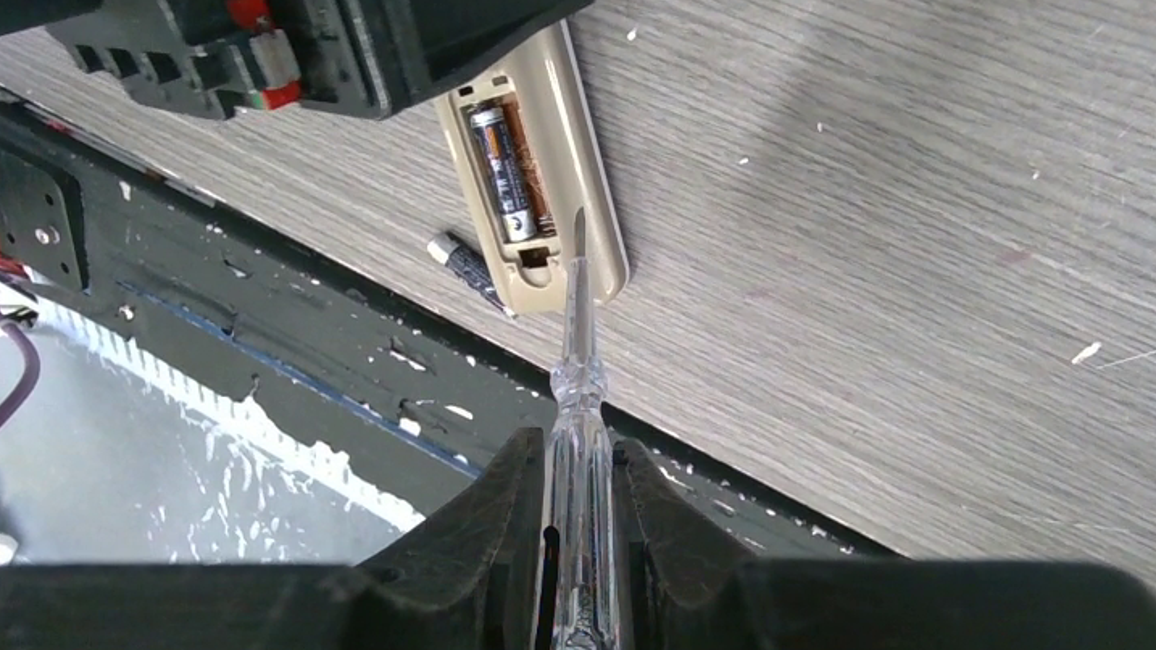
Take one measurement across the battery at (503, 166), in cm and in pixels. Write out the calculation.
Physical span ≈ 4.3 cm
Edge pixels: (483, 105), (527, 238)
Span in the image = √((527 - 483)² + (238 - 105)²) = 140 px
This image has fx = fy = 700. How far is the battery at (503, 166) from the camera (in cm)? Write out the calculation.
Distance = focal length · physical span / span in the image = 700 · 4.3 / 140 = 21.5 cm
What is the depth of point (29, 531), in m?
0.603
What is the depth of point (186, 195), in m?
0.325
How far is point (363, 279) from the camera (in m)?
0.302
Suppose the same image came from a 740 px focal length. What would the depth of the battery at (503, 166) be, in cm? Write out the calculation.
Distance = focal length · physical span / span in the image = 740 · 4.3 / 140 = 22.7 cm
